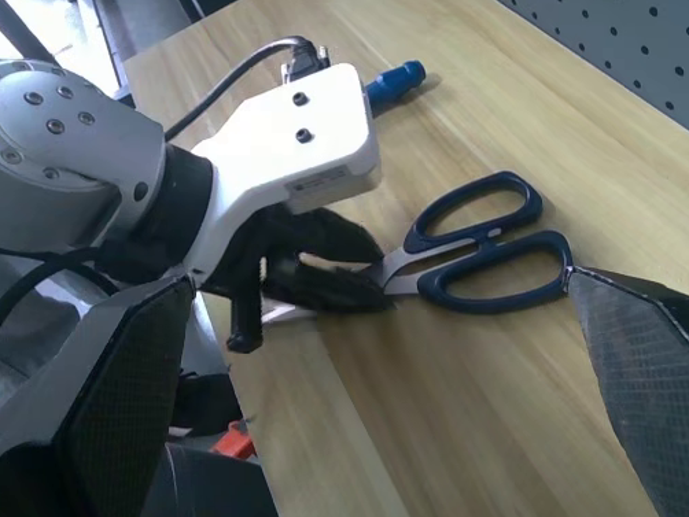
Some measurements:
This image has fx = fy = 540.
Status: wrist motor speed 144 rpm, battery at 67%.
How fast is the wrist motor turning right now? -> 144 rpm
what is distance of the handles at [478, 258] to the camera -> 0.286 m.
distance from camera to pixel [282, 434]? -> 0.272 m.
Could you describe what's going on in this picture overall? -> A white robotic arm with a black gripper is reaching over a light wooden surface and has its fingers around the blades of a pair of dark blue-handled scissors. A blue cylindrical object lies behind the arm, and a grey panel with holes is at the top right. Dark textured gripper fingers frame the left and right edges of the view.
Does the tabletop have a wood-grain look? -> Yes, it does.
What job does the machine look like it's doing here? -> Gripping or handling a pair of scissors
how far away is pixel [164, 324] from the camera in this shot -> 0.087 m.
